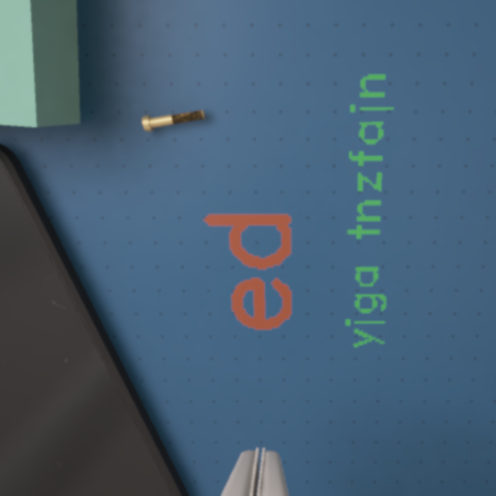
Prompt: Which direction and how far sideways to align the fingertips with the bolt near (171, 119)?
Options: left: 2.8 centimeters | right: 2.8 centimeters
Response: left: 2.8 centimeters

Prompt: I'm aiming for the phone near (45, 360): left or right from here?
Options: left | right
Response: left

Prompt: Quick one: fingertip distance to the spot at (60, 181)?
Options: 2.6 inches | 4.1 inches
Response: 4.1 inches

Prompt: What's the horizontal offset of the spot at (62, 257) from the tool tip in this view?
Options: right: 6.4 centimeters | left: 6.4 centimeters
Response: left: 6.4 centimeters

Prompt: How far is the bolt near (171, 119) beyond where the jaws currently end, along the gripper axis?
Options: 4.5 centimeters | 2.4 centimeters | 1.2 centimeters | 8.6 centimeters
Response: 4.5 centimeters

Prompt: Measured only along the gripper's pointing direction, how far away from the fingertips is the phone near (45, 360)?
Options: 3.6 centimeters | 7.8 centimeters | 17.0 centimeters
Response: 3.6 centimeters

